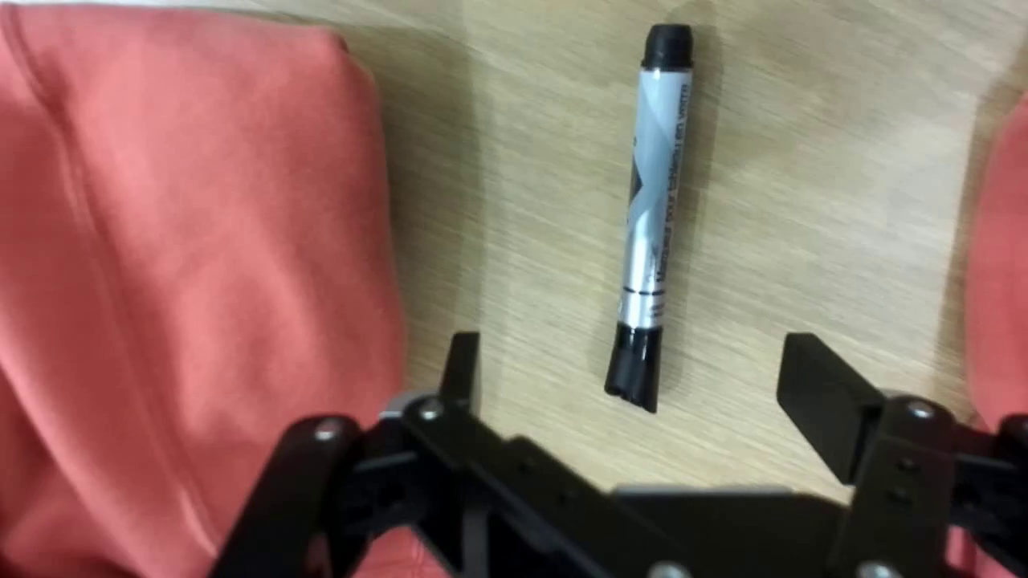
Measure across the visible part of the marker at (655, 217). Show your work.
Real size ≈ 1.4 cm
Endpoints: (629, 214), (671, 219)
Size in pixels = √((671 - 629)² + (219 - 214)²) = 42 px
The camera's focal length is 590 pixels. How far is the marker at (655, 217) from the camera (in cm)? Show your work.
Depth = focal length · real size / size in pixels = 590 · 1.4 / 42 = 19.7 cm
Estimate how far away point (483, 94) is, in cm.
19.9
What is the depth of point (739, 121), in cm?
19.1
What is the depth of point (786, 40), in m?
0.180
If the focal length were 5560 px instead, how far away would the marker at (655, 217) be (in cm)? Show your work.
Depth = focal length · real size / size in pixels = 5560 · 1.4 / 42 = 185.3 cm
